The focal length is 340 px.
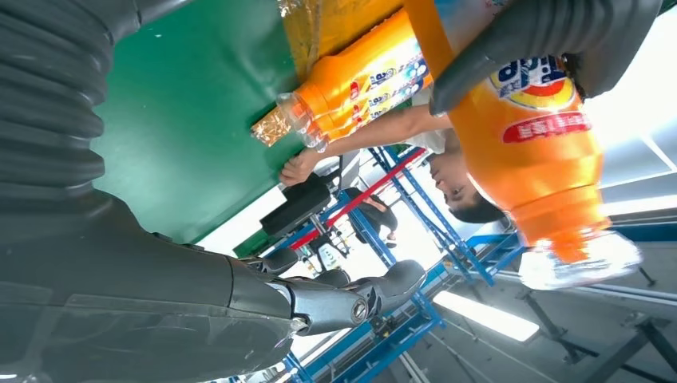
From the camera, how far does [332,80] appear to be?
472 millimetres

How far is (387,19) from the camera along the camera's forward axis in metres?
0.478

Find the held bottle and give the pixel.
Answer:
(543,136)

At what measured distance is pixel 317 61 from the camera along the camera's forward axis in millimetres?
480
